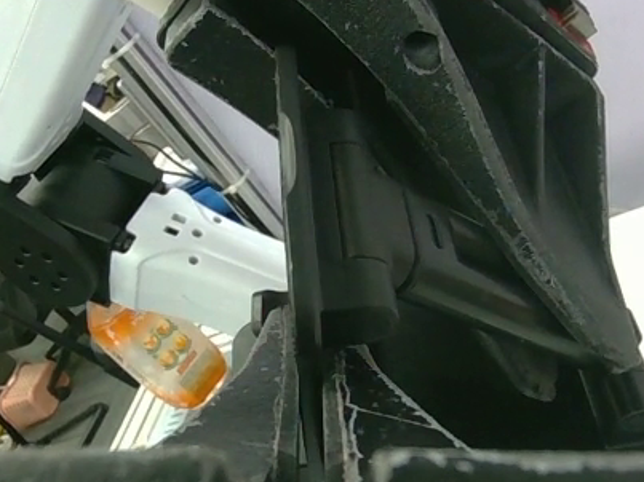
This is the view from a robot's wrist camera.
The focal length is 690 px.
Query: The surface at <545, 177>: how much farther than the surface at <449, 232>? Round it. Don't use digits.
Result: Three centimetres
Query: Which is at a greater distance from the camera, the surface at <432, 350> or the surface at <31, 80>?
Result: The surface at <31, 80>
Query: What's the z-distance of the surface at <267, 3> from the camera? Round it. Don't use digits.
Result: Fifteen centimetres
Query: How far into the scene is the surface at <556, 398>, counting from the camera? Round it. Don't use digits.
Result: Sixteen centimetres
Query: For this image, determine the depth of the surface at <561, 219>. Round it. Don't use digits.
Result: Sixteen centimetres
